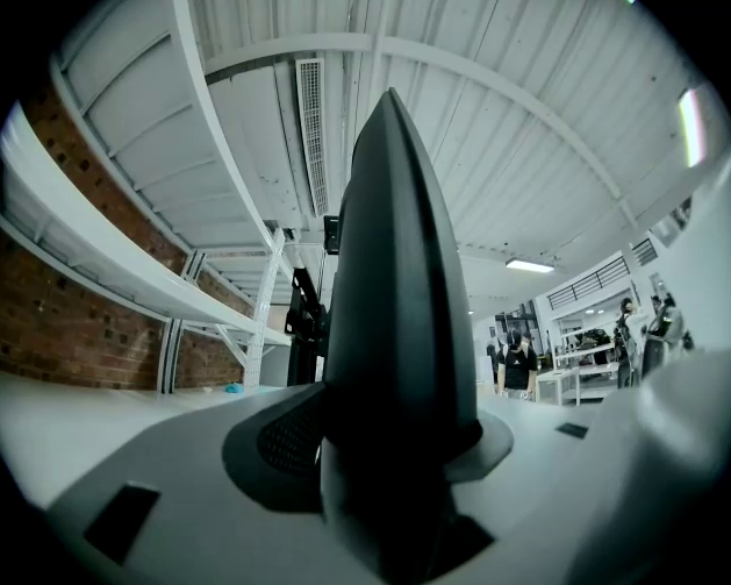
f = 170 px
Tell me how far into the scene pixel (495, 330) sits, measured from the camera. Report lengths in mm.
I'd say 5497 millimetres.

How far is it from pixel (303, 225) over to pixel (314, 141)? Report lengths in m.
About 1.207 metres apart.

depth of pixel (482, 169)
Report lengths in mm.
I'd estimate 1304 millimetres.

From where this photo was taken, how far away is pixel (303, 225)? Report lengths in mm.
I'd estimate 2079 millimetres.

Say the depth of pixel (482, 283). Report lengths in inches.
I'd estimate 141.9 inches.

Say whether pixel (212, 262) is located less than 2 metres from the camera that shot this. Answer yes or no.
yes

